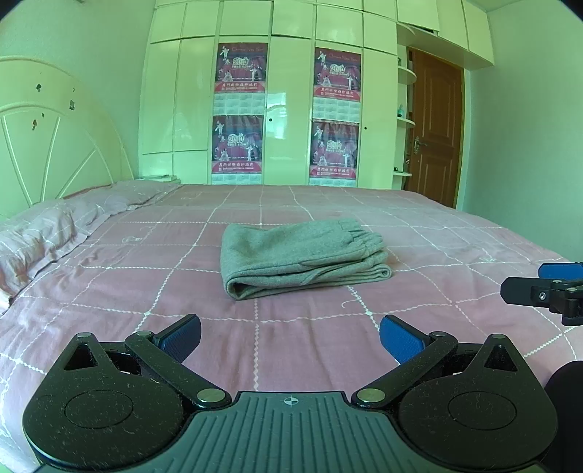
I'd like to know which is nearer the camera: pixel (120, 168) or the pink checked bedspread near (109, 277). the pink checked bedspread near (109, 277)
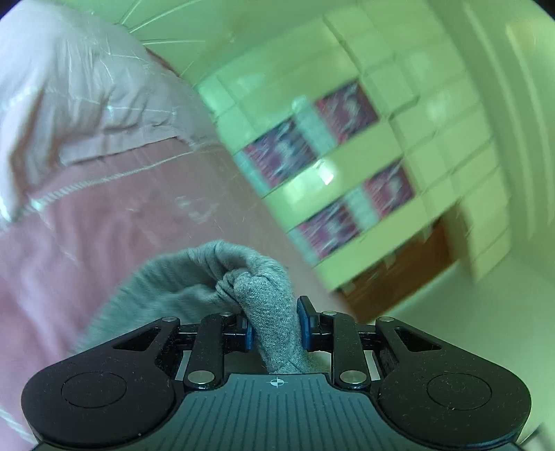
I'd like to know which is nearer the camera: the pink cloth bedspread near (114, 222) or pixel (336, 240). the pink cloth bedspread near (114, 222)
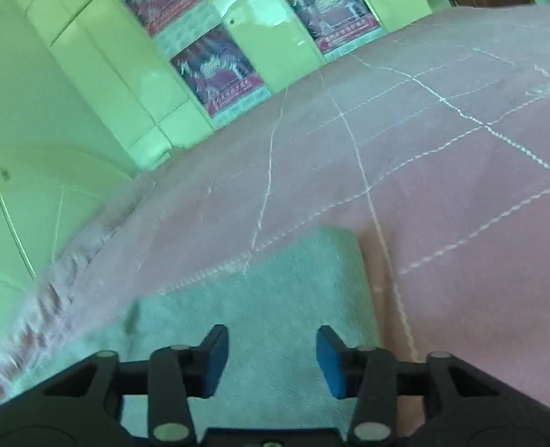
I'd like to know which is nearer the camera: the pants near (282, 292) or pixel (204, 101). the pants near (282, 292)
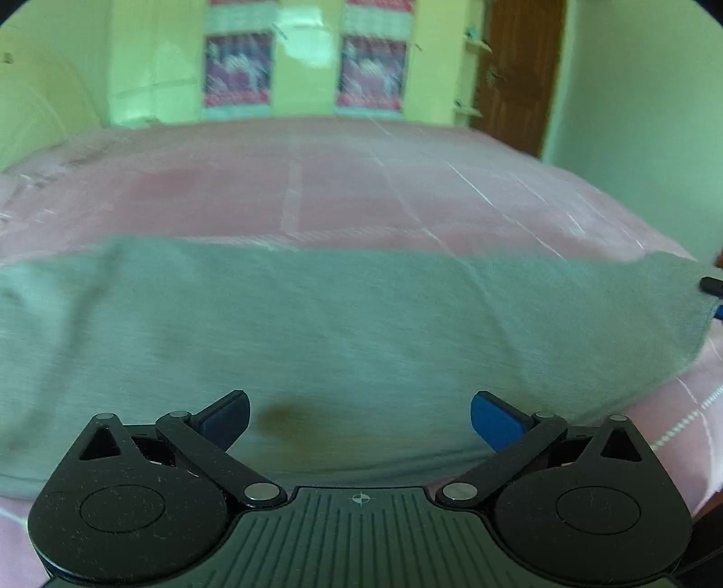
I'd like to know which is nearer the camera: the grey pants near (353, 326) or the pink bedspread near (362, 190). the grey pants
